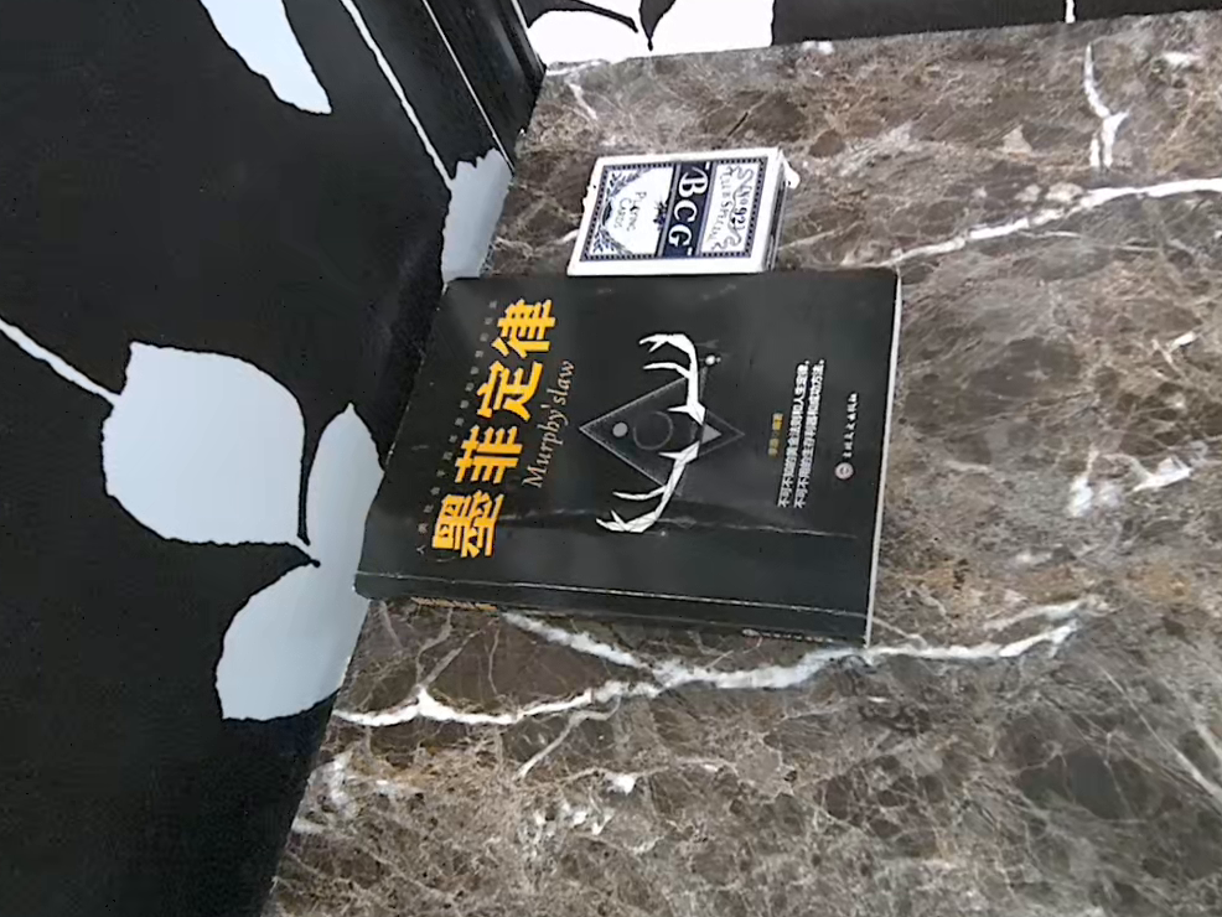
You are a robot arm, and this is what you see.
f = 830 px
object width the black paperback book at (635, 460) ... 14.5 cm
